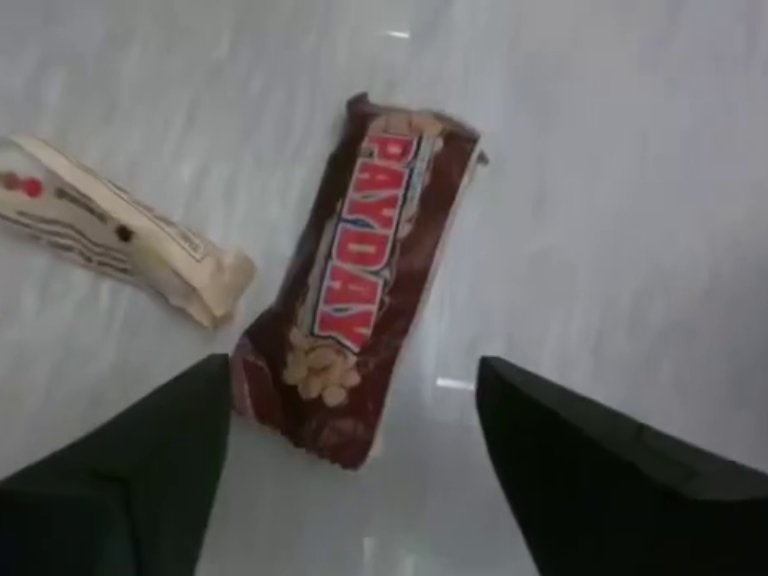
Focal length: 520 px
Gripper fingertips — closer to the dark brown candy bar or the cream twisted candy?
the dark brown candy bar
